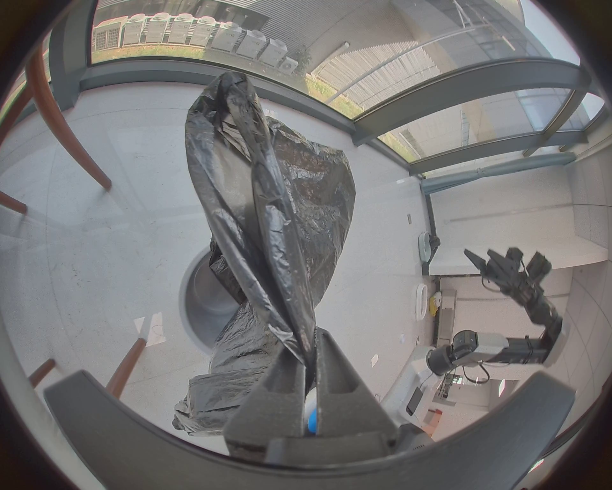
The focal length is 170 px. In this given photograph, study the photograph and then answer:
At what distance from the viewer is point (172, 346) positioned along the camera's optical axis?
0.337 metres

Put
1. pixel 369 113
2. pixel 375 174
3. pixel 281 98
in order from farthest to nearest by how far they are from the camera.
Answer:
pixel 375 174 → pixel 369 113 → pixel 281 98

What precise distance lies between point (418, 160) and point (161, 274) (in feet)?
8.452

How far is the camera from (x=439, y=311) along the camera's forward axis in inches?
101.21

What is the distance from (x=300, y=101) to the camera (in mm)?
629

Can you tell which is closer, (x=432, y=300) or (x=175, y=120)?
(x=175, y=120)

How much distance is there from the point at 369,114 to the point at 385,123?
0.137m

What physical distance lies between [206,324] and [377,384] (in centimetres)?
140.0

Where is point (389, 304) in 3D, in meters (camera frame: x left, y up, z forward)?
(-0.655, -0.462, 1.168)

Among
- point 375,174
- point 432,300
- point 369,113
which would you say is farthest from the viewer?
point 432,300

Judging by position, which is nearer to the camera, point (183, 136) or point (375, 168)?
point (183, 136)

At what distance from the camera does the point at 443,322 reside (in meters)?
2.511

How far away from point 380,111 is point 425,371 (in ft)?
4.223

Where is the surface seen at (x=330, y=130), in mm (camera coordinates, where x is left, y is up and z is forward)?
(-146, 669, 851)

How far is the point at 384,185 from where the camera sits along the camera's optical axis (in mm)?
1252

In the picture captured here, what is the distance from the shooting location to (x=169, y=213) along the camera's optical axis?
1.205 ft

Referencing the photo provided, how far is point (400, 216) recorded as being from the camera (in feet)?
4.721

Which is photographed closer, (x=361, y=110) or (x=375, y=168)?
(x=361, y=110)

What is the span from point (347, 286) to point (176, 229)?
30.34 inches

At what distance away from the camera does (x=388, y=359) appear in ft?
3.850

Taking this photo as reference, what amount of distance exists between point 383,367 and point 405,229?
1.280 meters

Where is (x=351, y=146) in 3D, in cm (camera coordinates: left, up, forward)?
(-29.8, 64.9, 97.6)

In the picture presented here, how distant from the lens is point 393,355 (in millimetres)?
1247
